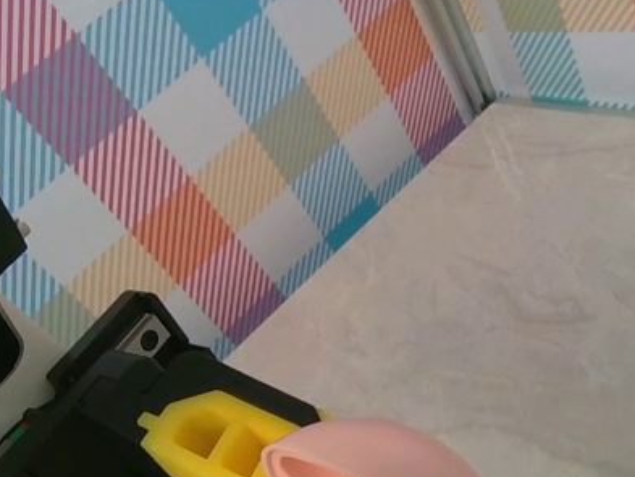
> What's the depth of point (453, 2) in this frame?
794 millimetres
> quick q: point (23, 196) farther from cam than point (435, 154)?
no
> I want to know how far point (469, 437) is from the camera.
470 millimetres
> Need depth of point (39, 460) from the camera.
136 millimetres
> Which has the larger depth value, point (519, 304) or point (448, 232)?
point (448, 232)
